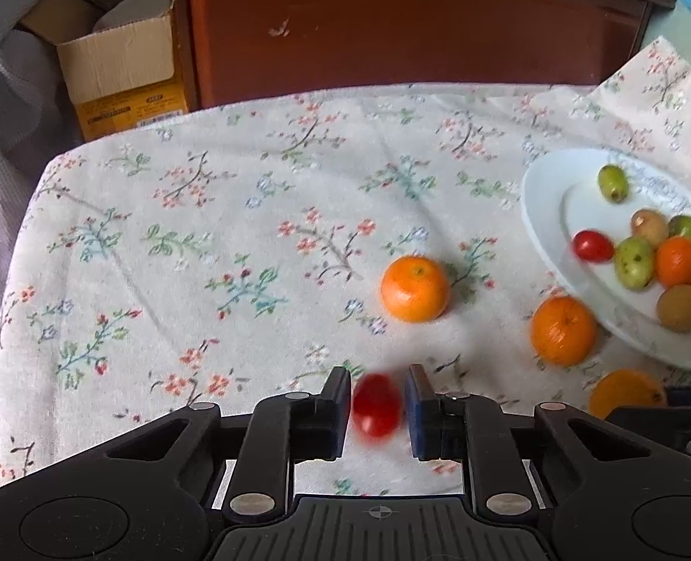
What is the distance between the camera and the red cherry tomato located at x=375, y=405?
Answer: 16.2 centimeters.
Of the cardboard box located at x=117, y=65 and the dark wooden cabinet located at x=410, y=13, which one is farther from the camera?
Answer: The cardboard box.
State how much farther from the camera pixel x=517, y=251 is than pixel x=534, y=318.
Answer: 5.0 centimeters.
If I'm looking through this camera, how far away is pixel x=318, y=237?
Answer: 24.5 centimeters.
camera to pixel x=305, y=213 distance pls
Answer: 25.7 centimeters.
